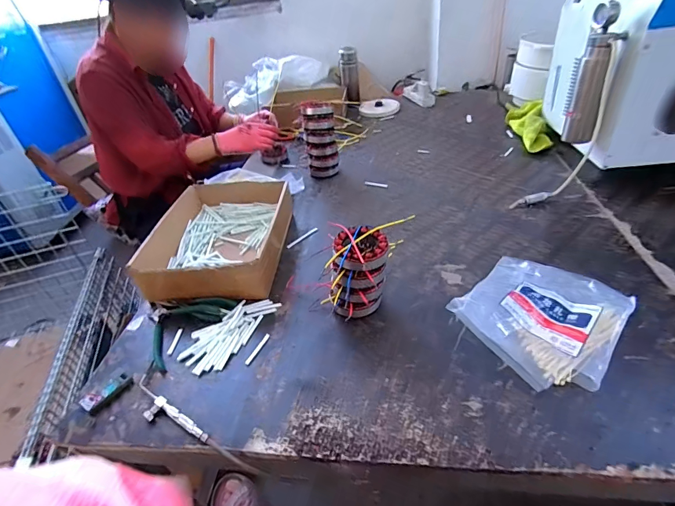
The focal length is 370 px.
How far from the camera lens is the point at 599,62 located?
73.2 centimetres

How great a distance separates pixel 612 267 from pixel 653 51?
420mm

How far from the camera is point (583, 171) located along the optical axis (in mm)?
889

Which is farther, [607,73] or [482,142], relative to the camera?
[482,142]

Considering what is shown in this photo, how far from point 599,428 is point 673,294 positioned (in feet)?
0.977

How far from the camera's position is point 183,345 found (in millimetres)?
601

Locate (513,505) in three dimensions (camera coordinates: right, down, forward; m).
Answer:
(0.411, 0.592, 0.859)

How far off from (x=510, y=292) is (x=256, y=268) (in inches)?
16.12

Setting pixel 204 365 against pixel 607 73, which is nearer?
pixel 204 365

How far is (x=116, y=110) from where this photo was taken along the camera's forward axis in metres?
1.003

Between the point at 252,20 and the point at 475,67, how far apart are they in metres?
1.140

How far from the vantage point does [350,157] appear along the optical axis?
1147 mm

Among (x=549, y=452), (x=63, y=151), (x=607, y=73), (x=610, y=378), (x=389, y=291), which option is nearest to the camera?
(x=549, y=452)

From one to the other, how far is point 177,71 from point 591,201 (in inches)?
46.02

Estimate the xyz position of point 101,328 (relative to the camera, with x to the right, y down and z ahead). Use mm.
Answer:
(-712, 228, 1111)

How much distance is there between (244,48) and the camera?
1.949 meters

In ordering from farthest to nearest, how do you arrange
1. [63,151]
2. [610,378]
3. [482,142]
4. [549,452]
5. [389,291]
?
[63,151], [482,142], [389,291], [610,378], [549,452]

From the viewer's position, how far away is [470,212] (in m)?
0.837

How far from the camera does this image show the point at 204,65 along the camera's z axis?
192.7 cm

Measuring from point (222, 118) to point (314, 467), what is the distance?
110.6 centimetres

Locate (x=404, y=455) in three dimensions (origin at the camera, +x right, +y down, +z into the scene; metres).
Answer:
(0.080, 0.241, 0.436)

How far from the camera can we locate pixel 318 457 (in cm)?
44.8

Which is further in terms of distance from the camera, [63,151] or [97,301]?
[63,151]
